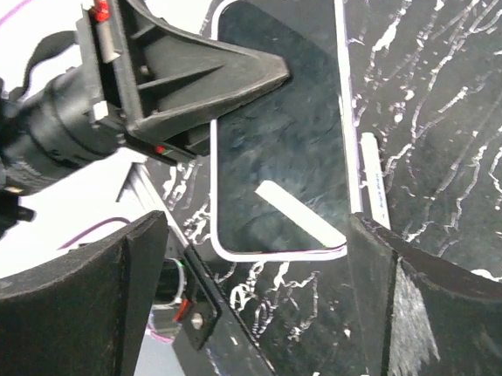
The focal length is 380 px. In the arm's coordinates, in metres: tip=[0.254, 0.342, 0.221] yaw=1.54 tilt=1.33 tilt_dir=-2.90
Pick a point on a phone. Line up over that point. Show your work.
Phone: at (285, 193)
Where the gripper would land: (312, 230)
Offset right in the picture ≈ -0.011 m
Offset up in the picture ≈ 0.019 m
Picture right, in the arm's axes = (cos(yaw), sin(yaw)) = (cos(1.54), sin(1.54)) = (0.031, 1.000)
Picture up, in the arm's axes = (-sin(yaw), cos(yaw)) = (-1.000, 0.031)
Move = offset right × picture right + offset up × picture up = -0.011 × (0.031, 1.000) + 0.019 × (-1.000, 0.031) = (-0.019, -0.010) m
Goal = tip + move = (0.254, 0.342) + (-0.019, -0.010) = (0.235, 0.332) m
Distance to move = √((-0.019)² + (-0.010)²) = 0.021 m
Lined up already (within 0.02 m)? 0.021 ≥ 0.02, so no
